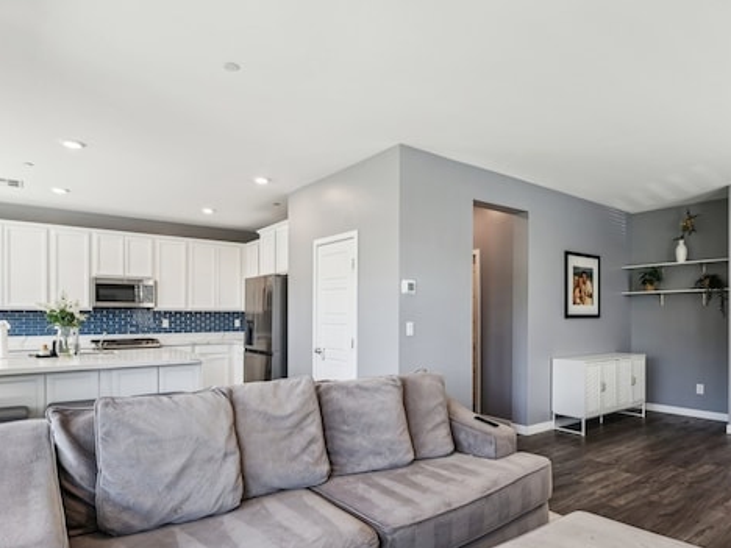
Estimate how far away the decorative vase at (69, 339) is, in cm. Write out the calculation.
Edges: (68, 326), (68, 356)
True size ≈ 27.4 cm
Size in the image = 356 - 326 = 30 px
Focal length ≈ 470 px
Depth = focal length · true size / size in the image = 470 · 27.4 / 30 = 429.3 cm
